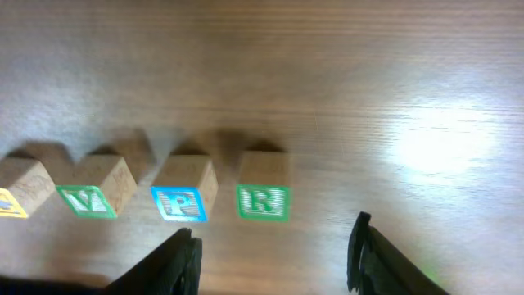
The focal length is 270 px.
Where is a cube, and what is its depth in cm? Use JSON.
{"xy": [184, 188], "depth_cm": 15.3}
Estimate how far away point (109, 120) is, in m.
0.165
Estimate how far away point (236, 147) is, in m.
0.169
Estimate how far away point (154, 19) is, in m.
0.127
